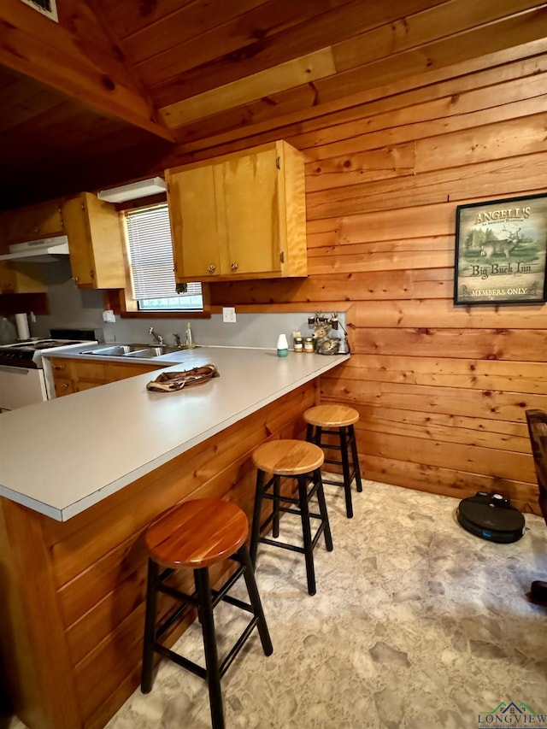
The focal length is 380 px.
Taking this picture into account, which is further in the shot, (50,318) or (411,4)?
(50,318)

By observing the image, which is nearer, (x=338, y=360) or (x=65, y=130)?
(x=338, y=360)

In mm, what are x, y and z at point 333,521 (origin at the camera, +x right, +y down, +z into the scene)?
(359, 937, 2234)

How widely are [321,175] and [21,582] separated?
251cm

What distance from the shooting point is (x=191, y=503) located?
53.5 inches

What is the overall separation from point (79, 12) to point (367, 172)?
1.83m

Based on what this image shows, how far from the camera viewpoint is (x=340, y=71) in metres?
2.14

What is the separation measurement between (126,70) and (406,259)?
2158 millimetres

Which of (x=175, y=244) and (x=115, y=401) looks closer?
(x=115, y=401)

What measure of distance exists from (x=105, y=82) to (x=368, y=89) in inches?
63.8

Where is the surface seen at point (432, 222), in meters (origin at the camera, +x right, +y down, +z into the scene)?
(0.92, -0.82, 2.17)

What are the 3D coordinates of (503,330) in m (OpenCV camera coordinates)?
(1.29, -0.19, 2.09)

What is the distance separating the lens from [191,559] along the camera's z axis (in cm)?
109

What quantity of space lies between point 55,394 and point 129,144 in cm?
215

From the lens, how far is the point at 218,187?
243 cm

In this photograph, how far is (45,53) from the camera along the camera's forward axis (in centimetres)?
203

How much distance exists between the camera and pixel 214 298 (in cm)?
302

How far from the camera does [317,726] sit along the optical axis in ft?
3.90

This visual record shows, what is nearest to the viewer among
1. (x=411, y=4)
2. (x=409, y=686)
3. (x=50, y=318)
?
(x=409, y=686)

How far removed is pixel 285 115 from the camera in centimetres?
246

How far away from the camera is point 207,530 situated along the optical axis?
3.96 ft

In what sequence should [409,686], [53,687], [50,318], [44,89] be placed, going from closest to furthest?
[53,687] → [409,686] → [44,89] → [50,318]

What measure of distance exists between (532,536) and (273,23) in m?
3.06
